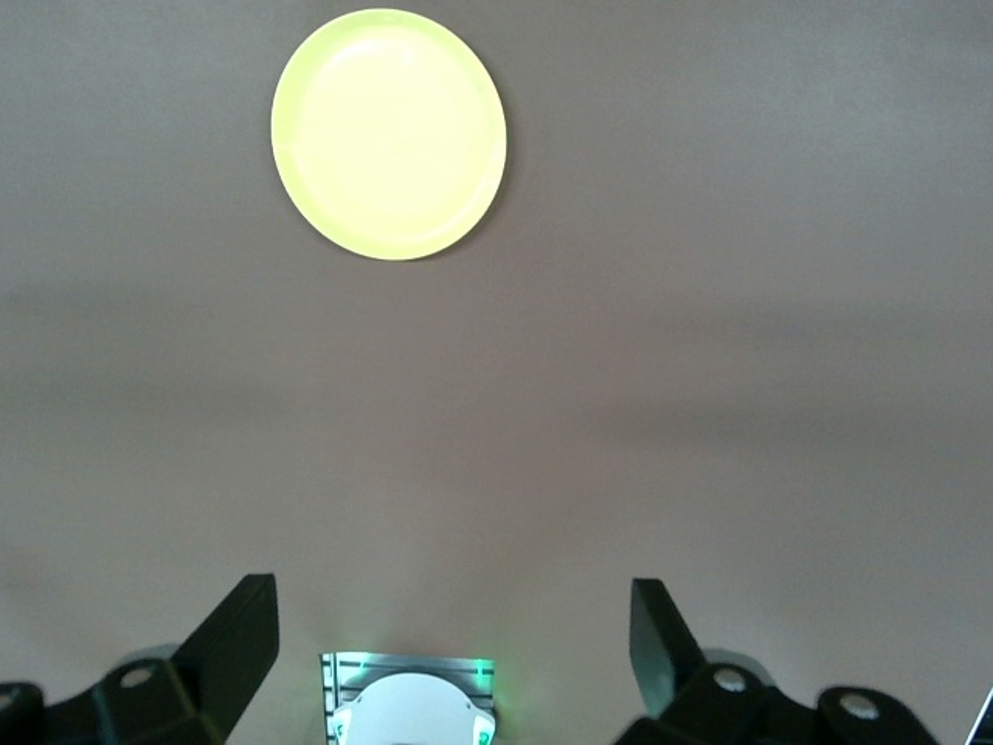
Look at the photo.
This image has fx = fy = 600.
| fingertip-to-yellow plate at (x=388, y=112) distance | 42 centimetres. |
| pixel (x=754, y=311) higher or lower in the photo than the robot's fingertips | Higher. |
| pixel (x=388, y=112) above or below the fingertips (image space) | Above. |
